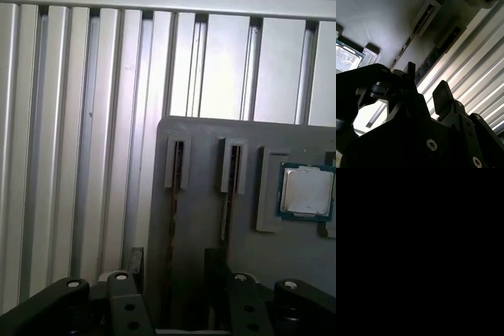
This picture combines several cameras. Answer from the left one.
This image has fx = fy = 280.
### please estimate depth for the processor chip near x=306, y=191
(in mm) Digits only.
185

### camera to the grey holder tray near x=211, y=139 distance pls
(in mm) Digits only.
195

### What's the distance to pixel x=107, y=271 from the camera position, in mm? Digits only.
208

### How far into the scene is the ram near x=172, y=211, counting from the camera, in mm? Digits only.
195

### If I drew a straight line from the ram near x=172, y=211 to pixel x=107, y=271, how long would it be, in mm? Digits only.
71

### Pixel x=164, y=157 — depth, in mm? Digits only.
197

